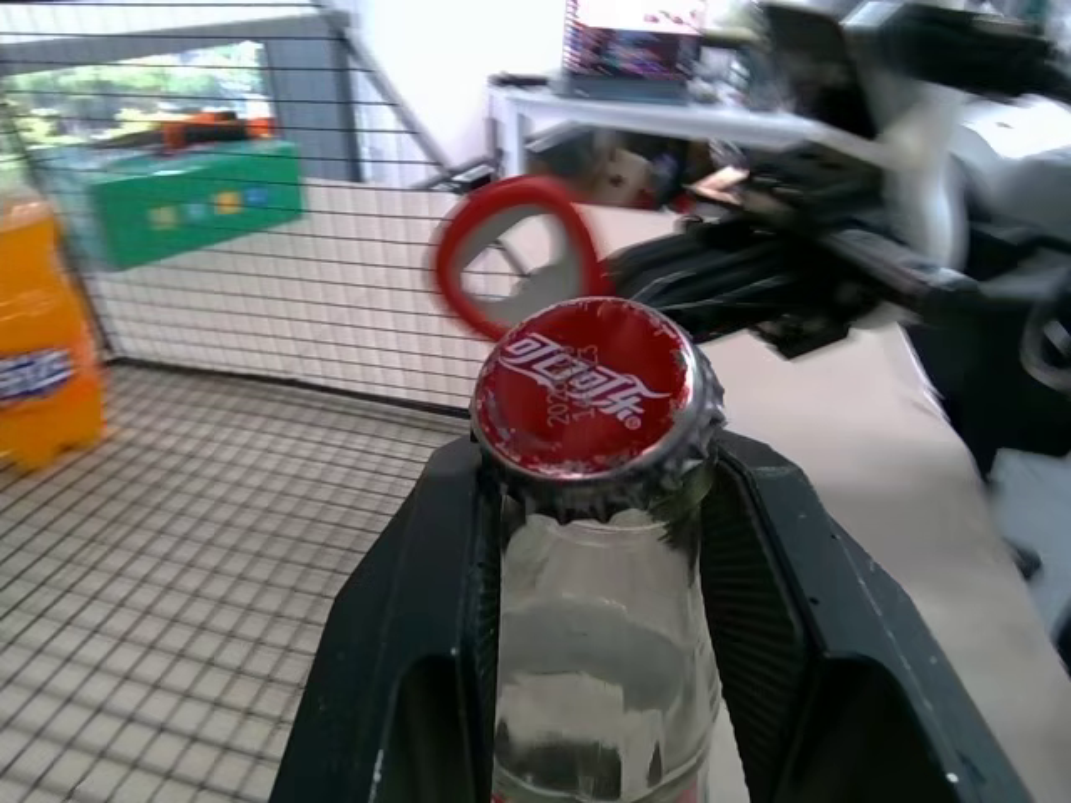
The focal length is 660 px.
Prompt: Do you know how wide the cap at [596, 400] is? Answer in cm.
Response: 3.0cm

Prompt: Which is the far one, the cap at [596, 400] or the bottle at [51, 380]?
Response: the bottle

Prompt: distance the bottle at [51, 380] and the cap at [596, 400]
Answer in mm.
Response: 318mm

